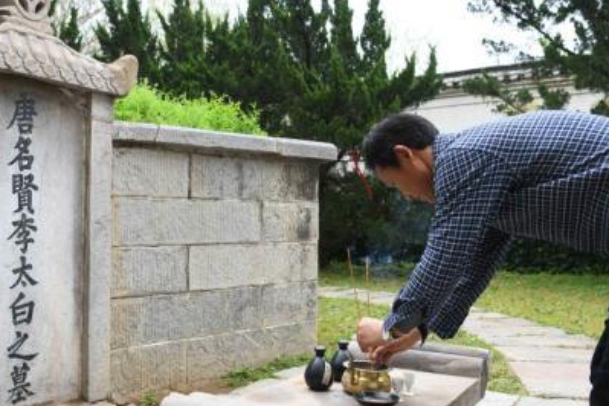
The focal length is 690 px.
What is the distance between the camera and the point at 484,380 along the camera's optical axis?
3466 millimetres

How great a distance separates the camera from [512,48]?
42.5ft

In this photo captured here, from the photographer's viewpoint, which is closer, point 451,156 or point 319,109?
point 451,156

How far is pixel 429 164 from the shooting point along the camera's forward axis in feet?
8.96

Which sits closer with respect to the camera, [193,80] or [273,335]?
[273,335]

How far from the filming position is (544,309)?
9.73 meters

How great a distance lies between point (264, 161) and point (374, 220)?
737 cm

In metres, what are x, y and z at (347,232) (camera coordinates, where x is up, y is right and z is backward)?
(-0.55, 0.78, -12.90)

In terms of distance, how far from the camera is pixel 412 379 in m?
3.05

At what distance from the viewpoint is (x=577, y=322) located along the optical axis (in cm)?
853

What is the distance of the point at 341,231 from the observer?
1285 centimetres

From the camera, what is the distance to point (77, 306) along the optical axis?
425cm

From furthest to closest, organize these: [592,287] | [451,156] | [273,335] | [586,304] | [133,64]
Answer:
[592,287]
[586,304]
[273,335]
[133,64]
[451,156]

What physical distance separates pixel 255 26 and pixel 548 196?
12.1 meters

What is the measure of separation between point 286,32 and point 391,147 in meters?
11.4

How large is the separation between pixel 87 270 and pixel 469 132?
104 inches

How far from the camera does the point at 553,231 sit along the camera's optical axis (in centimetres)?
255

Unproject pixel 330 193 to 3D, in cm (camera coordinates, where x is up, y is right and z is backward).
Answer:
(18, 47, -1300)

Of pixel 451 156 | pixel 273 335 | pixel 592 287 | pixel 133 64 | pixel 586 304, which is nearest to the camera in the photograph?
pixel 451 156

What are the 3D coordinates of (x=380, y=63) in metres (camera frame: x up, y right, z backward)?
(2.63, 1.42, -13.34)

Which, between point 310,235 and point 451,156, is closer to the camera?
point 451,156

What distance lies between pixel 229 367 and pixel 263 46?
28.7ft

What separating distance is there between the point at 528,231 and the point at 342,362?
1029mm
